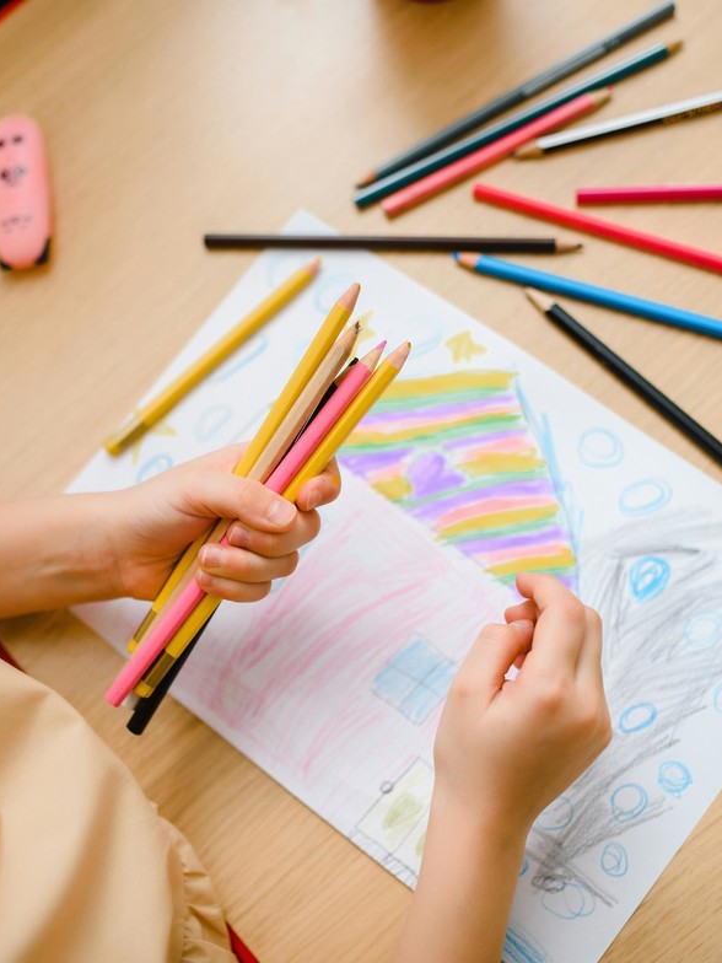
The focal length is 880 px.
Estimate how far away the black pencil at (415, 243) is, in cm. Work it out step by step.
Opposite edges: (202, 241), (581, 245)
Real size parallel to the image plane ≈ 26.2 cm
Apparent size = √((581 - 202)² + (245 - 241)²) = 379 px
Depth = focal length × real size / apparent size = 880 × 26.2 / 379 = 60.8 cm
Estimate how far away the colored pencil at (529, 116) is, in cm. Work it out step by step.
Opposite edges: (354, 203), (676, 44)
Real size parallel to the image plane ≈ 25.1 cm
Apparent size = √((676 - 354)² + (203 - 44)²) = 359 px
Depth = focal length × real size / apparent size = 880 × 25.1 / 359 = 61.5 cm
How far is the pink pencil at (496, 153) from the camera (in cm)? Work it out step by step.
Opposite edges: (381, 213), (612, 90)
Real size parallel to the image plane ≈ 18.2 cm
Apparent size = √((612 - 381)² + (213 - 90)²) = 262 px
Depth = focal length × real size / apparent size = 880 × 18.2 / 262 = 61.1 cm
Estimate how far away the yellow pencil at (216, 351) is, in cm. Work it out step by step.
Opposite edges: (105, 452), (320, 264)
Real size parallel to the image plane ≈ 19.7 cm
Apparent size = √((320 - 105)² + (452 - 264)²) = 286 px
Depth = focal length × real size / apparent size = 880 × 19.7 / 286 = 60.6 cm
